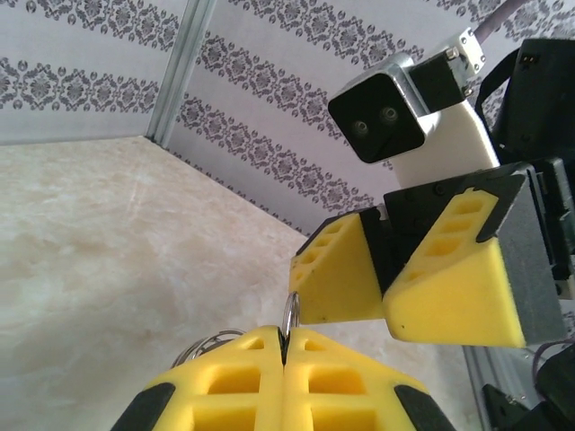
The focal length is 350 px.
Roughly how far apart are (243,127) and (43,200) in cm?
42.5

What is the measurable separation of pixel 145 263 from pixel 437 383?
0.394 meters

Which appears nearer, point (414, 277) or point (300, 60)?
point (414, 277)

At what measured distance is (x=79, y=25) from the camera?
51.9 cm

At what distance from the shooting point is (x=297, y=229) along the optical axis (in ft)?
2.489

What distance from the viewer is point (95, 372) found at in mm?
268

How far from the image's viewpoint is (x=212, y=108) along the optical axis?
75.6 cm

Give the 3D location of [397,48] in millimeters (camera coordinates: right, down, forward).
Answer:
(203, -298, 612)

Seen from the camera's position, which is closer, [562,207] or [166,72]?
[562,207]

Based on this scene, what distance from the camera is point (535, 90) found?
0.188 m

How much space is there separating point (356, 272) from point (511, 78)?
0.472 ft

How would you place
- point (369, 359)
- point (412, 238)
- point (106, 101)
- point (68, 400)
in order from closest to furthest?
1. point (369, 359)
2. point (412, 238)
3. point (68, 400)
4. point (106, 101)

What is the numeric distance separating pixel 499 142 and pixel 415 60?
18.62 inches

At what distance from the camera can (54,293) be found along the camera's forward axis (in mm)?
311

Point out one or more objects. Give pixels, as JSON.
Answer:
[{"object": "small split ring", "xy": [289, 314]}]

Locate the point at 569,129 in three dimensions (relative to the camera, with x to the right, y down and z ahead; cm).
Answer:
(15.0, -4.6, 18.3)

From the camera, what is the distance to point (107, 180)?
20.20 inches

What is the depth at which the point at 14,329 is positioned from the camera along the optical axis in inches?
10.58
